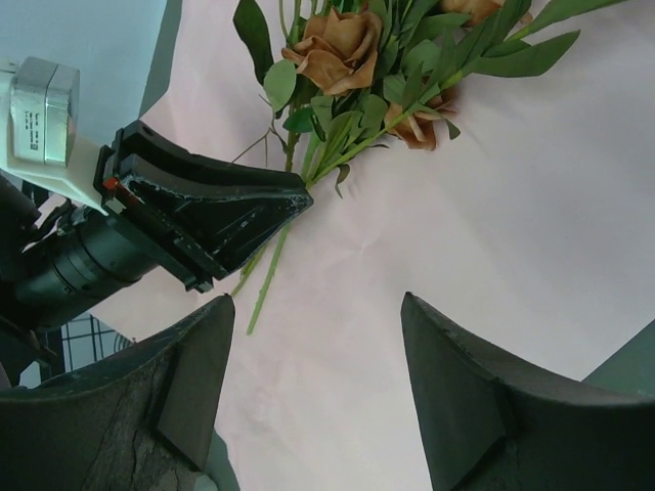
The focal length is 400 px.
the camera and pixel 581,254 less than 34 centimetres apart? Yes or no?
Yes.
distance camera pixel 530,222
That's 20.4 centimetres.
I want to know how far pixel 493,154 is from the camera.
The depth is 21.5 centimetres.
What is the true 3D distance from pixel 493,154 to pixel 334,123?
Approximately 9.6 centimetres.
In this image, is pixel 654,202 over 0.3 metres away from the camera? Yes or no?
No.
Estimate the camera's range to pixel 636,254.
It's about 17.3 centimetres away.
